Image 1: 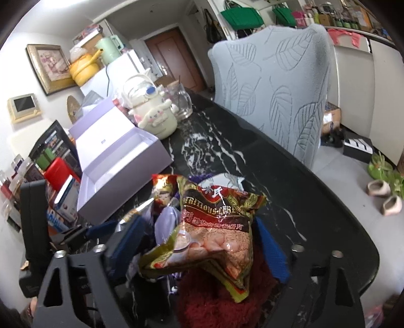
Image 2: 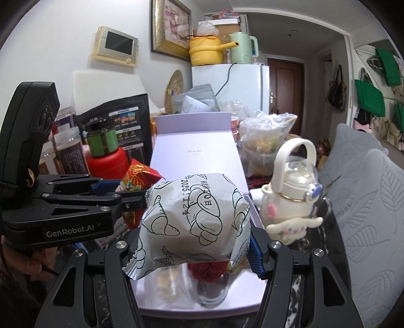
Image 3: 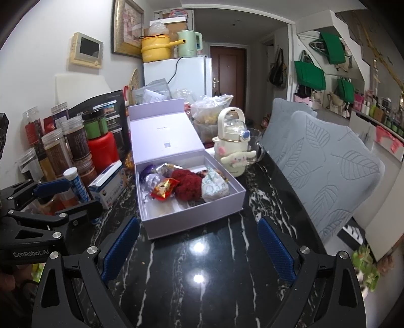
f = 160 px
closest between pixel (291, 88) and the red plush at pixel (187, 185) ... The red plush at pixel (187, 185)
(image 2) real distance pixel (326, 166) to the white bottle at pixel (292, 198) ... 0.743 meters
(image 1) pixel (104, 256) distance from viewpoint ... 0.064 meters
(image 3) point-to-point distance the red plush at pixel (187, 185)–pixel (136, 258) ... 0.186 meters
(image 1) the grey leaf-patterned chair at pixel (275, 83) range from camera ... 0.285 meters
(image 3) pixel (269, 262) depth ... 0.230 meters
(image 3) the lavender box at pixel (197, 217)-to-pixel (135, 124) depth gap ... 0.221 meters
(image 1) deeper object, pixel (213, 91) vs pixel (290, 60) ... Pixel (213, 91)
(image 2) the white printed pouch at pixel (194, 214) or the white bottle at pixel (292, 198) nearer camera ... The white printed pouch
